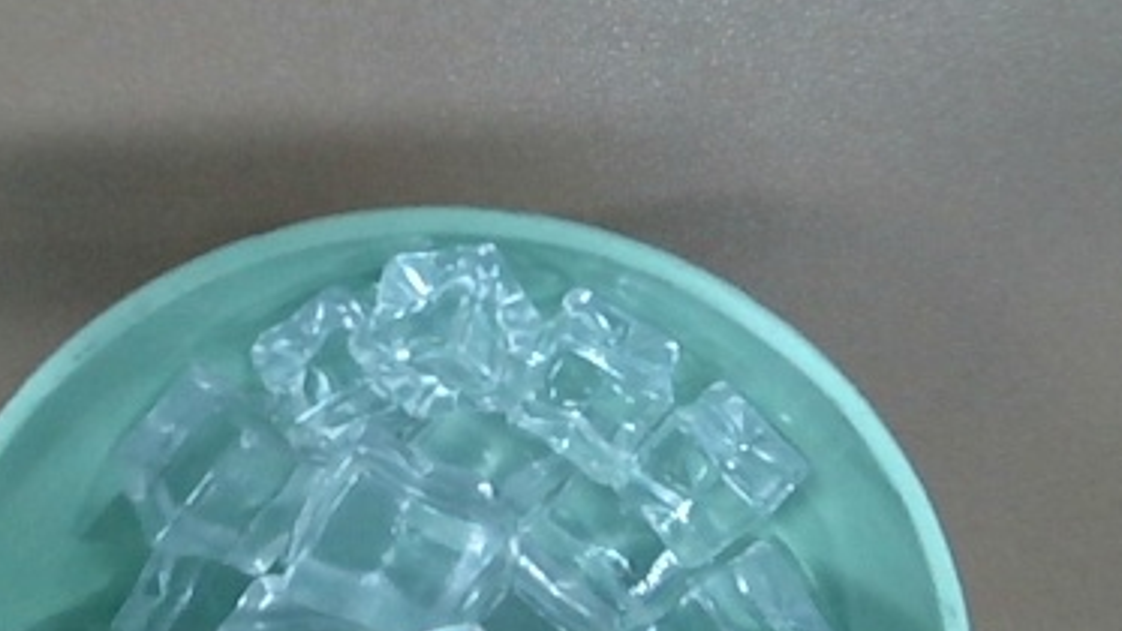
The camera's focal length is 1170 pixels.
Can I get the width of the ice cube at pixel (717, 467)?
Answer: 0.9 inches
